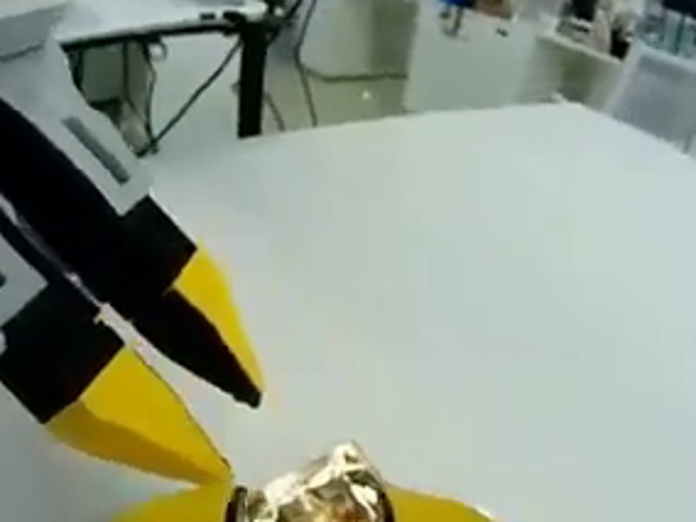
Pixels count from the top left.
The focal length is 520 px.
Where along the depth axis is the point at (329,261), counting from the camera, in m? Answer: 0.346
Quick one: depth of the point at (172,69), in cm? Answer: 86.5
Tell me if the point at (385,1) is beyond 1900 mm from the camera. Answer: yes
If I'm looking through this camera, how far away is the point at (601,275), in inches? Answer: 15.0
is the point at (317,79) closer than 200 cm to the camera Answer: no
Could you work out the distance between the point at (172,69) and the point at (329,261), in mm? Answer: 697
